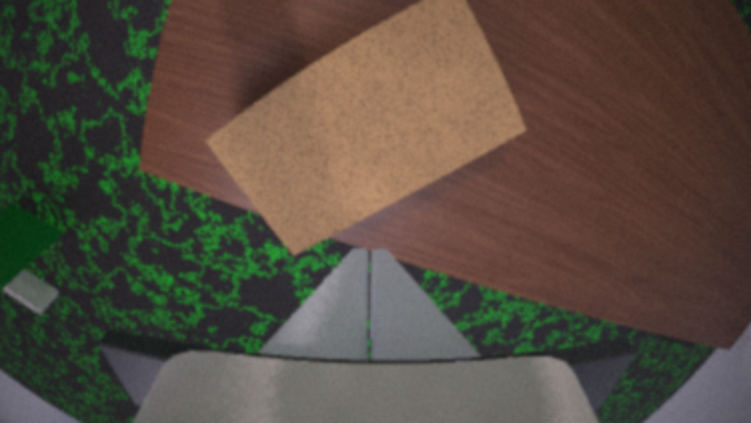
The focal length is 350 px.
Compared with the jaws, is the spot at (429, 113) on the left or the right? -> right
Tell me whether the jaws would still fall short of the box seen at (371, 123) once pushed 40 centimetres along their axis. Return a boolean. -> false
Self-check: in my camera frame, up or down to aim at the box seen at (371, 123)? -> up
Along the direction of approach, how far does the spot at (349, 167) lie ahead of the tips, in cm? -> 18.3 centimetres
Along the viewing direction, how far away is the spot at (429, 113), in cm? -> 27.1 centimetres
